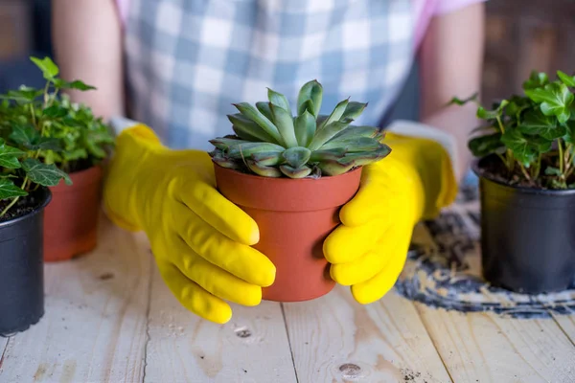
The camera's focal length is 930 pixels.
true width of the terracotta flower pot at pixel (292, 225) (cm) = 9.5
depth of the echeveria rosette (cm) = 70.1
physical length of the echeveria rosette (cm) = 12.7
